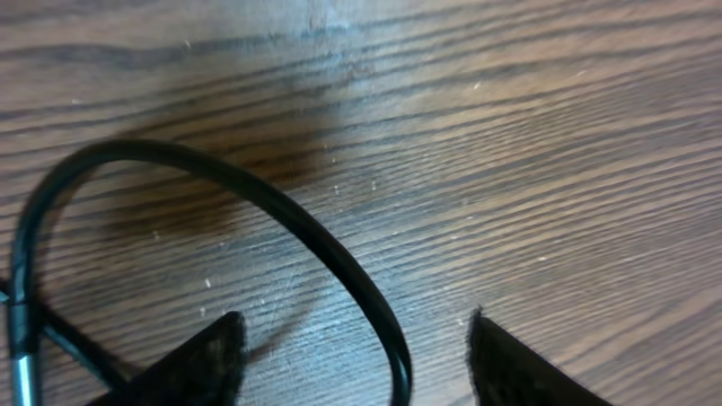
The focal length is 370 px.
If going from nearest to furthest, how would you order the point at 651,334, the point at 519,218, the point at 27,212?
1. the point at 27,212
2. the point at 519,218
3. the point at 651,334

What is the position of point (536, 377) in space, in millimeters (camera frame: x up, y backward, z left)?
(-30, -63, -30)

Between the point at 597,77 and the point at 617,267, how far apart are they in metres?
0.083

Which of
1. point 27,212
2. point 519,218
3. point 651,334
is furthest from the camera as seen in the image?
point 651,334

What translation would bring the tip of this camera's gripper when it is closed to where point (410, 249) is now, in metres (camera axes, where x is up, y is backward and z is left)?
(0.017, -0.040, -0.019)

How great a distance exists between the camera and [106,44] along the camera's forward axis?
0.099 meters

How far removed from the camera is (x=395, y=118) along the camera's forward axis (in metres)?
0.121

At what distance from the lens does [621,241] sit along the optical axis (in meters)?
0.156

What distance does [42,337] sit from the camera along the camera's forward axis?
11.6 cm

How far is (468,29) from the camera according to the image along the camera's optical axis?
11.9cm

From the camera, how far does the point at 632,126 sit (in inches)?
5.57

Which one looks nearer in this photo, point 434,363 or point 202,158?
point 202,158

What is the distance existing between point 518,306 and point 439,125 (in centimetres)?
8.5

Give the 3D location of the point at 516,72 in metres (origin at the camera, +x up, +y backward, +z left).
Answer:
(0.045, -0.126, -0.053)

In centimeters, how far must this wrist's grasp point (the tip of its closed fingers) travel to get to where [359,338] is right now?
5.0

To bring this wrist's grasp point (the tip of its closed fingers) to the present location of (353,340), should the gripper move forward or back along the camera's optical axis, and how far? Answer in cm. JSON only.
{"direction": "forward", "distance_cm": 4.6}

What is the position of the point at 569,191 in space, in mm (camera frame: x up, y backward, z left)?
(5, -143, -81)

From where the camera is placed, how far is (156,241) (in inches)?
4.56

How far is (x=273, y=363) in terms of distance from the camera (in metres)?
0.137

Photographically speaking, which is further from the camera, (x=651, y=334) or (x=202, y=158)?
(x=651, y=334)

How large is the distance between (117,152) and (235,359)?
6.8 centimetres

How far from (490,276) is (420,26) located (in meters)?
0.097

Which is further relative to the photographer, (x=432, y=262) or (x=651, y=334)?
(x=651, y=334)

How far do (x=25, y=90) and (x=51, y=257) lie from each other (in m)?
0.049

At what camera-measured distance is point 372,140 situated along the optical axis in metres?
0.122

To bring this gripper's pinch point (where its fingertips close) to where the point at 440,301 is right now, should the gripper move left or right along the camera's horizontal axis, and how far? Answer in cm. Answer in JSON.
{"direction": "right", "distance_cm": 3.2}

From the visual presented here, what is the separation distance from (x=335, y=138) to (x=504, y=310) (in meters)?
0.101
